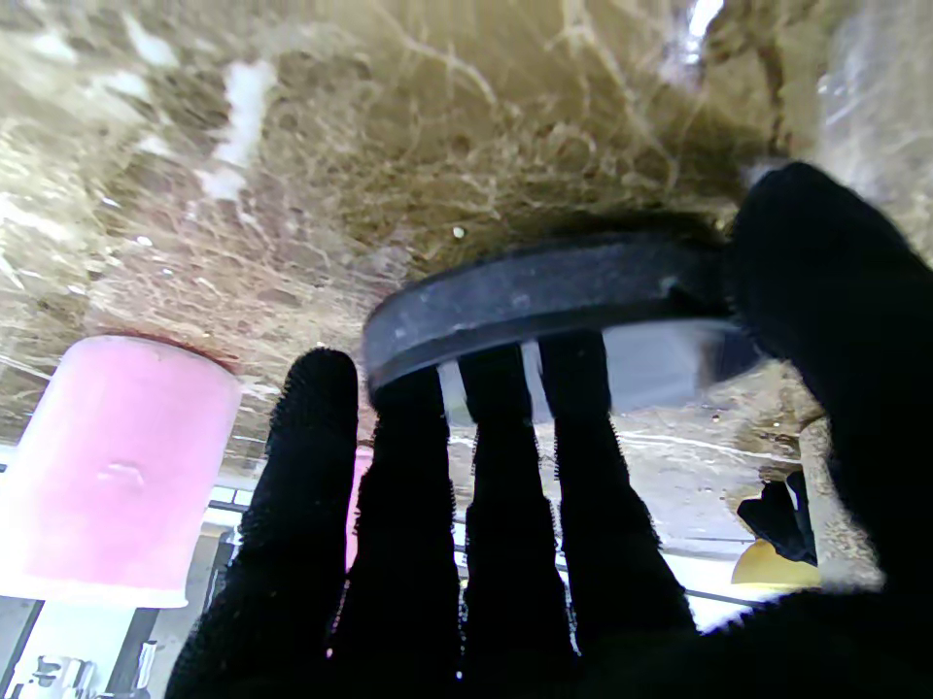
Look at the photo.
Between the pink cup at (90, 466) and the black round lid at (539, 290), how far is it?

15.4 cm

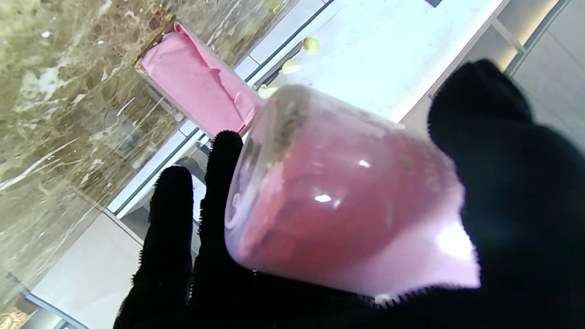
Between the tilted pink cup at (338, 201) and the pink box at (201, 93), how far is it?

18.1 cm

